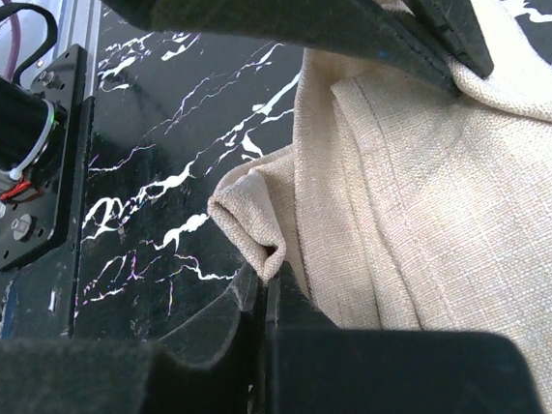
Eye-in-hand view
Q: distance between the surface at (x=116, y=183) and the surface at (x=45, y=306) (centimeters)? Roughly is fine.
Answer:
Around 9 cm.
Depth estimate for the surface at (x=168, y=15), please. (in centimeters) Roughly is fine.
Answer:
Around 6 cm.
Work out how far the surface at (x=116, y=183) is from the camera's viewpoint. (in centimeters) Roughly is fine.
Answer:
Around 26 cm.
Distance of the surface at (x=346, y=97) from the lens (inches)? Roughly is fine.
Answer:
Around 6 in.
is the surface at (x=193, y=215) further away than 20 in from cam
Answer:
No.
